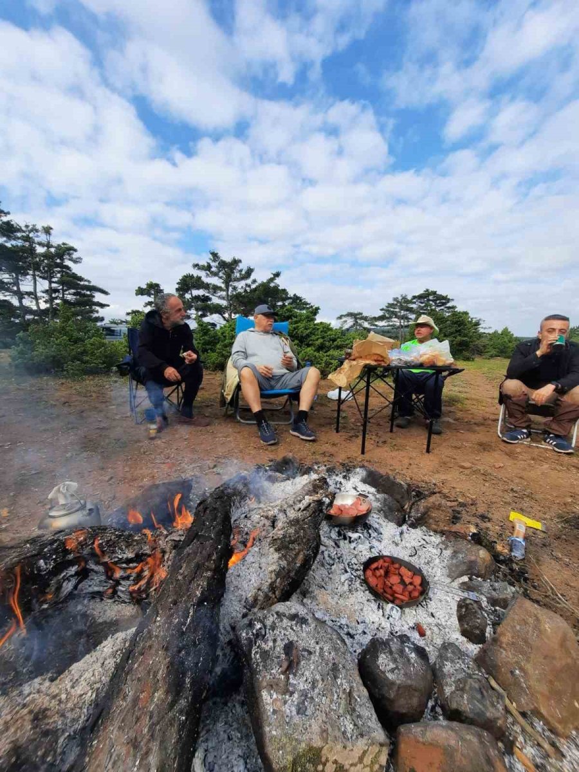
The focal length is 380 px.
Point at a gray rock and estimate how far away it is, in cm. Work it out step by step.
Location: (468, 691)
Opposite edges: (439, 649), (500, 736)
Apparent span = √((500 - 439)² + (736 - 649)²) = 106 px
Physical span ≈ 26.0 cm
Distance = focal length · physical span / apparent span = 380 · 26.0 / 106 = 93.2 cm
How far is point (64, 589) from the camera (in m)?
1.07
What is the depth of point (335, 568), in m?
1.27
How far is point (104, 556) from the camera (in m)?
1.13
